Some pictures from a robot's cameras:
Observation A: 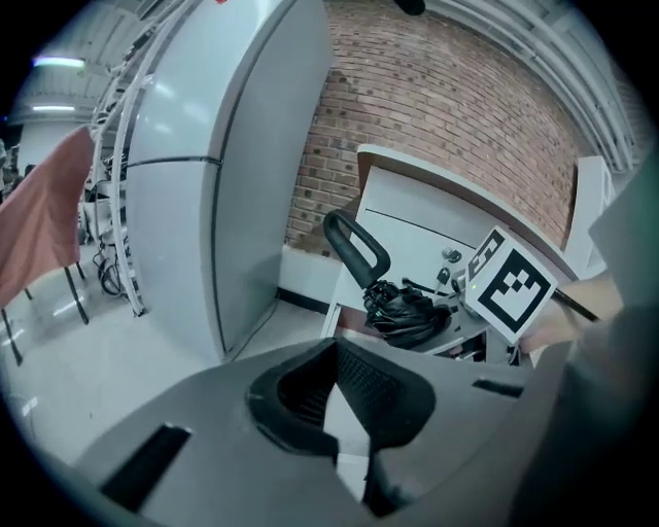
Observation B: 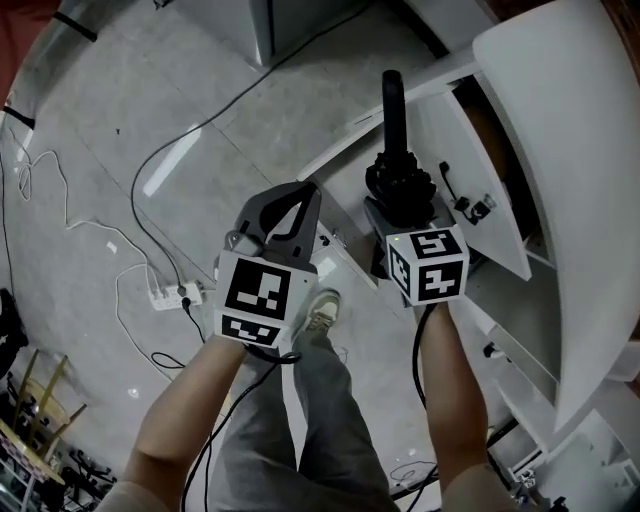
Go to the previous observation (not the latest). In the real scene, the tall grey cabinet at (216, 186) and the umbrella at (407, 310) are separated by 43.8 cm, point to point.
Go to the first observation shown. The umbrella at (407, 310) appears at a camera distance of 16.5 cm.
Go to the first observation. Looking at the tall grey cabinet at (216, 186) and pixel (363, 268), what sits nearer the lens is pixel (363, 268).
